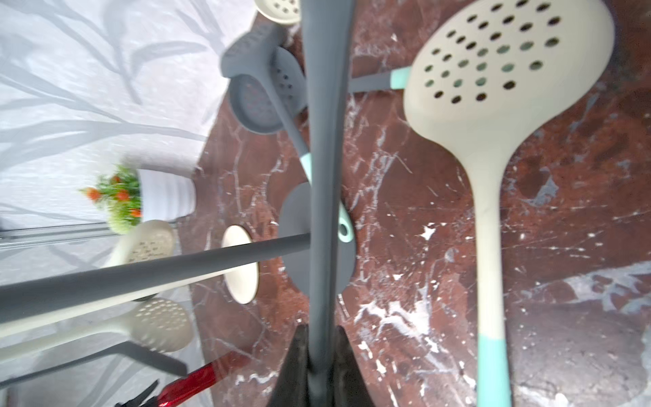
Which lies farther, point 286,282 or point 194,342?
point 194,342

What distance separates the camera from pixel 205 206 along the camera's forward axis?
21.94 inches

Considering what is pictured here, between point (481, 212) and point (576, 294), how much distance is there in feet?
0.232

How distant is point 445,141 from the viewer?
15.1cm

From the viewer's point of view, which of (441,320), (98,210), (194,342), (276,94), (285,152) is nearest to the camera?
(441,320)

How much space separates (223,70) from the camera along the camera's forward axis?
306 millimetres

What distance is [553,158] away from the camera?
144 mm

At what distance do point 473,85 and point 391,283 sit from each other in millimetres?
164

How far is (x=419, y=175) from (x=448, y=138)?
0.053 meters

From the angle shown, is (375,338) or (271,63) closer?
(375,338)

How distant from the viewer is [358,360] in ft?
0.831

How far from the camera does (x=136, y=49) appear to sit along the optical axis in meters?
0.373

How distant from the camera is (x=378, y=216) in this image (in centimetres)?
22.8

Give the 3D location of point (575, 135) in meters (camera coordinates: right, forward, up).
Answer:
(0.156, 0.138, 0.039)

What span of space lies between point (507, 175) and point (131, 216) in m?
0.683

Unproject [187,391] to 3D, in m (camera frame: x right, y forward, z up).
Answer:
(-0.299, 0.524, -0.400)

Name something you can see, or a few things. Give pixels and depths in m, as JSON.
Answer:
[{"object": "cream skimmer", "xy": [493, 71], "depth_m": 0.137}]

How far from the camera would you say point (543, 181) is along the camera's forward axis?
14.7 cm
